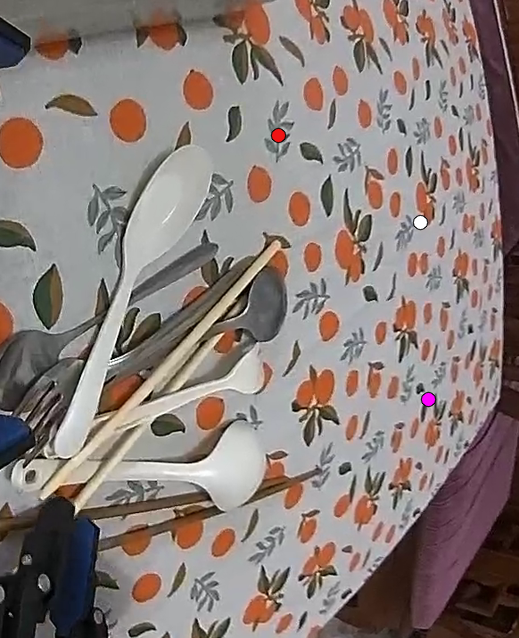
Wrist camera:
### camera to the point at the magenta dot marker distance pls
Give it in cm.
Approximately 55.1 centimetres

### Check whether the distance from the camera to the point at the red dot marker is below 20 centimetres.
No

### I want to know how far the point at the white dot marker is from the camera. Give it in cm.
Approximately 48.3 centimetres

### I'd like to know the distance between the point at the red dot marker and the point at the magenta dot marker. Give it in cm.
Approximately 34.4 centimetres

